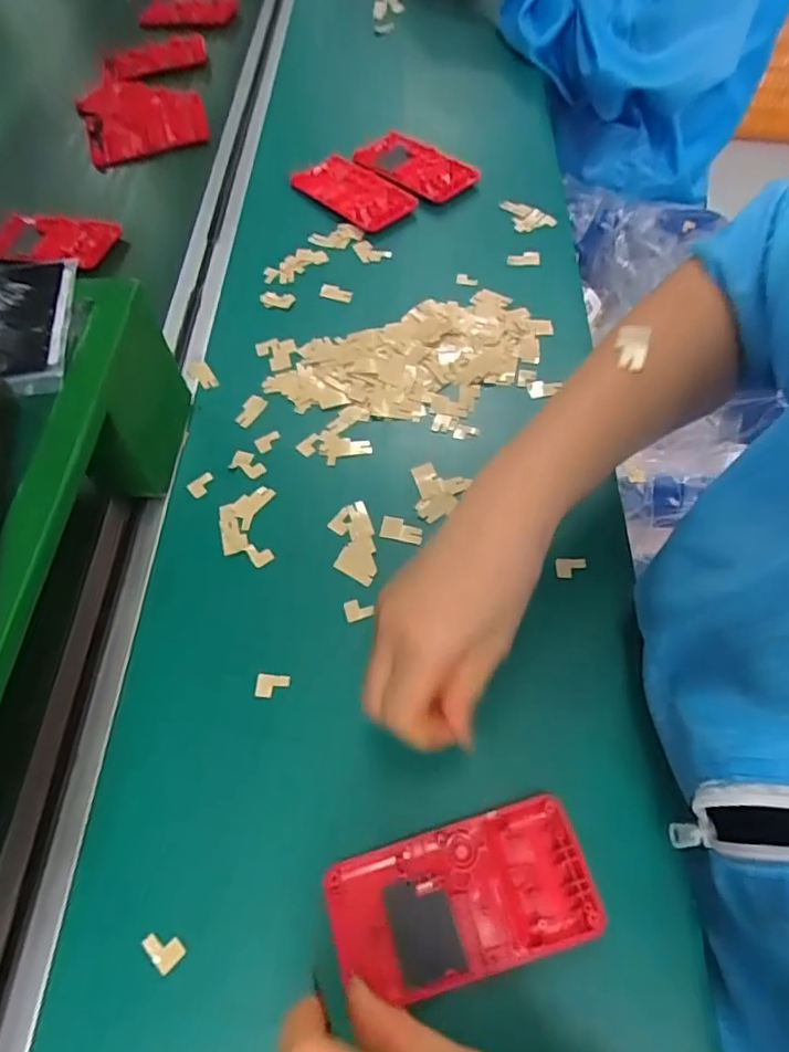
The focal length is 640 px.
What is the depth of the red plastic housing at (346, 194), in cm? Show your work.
Edge pixels: (290, 181), (418, 203)
Physical size: about 12.4 cm
Size in pixels = sqrt((418 - 290)^2 + (203 - 181)^2) = 130 px
Distance = focal length * physical size / size in pixels = 640 * 12.4 / 130 = 61.0 cm
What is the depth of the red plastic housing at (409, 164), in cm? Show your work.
Edge pixels: (370, 142), (466, 191)
Physical size: about 10.4 cm
Size in pixels = sqrt((466 - 370)^2 + (191 - 142)^2) = 108 px
Distance = focal length * physical size / size in pixels = 640 * 10.4 / 108 = 61.6 cm
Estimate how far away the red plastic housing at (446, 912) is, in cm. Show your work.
Edge pixels: (335, 954), (587, 864)
Physical size: about 12.6 cm
Size in pixels = sqrt((587 - 335)^2 + (954 - 864)^2) = 268 px
Distance = focal length * physical size / size in pixels = 640 * 12.6 / 268 = 30.1 cm
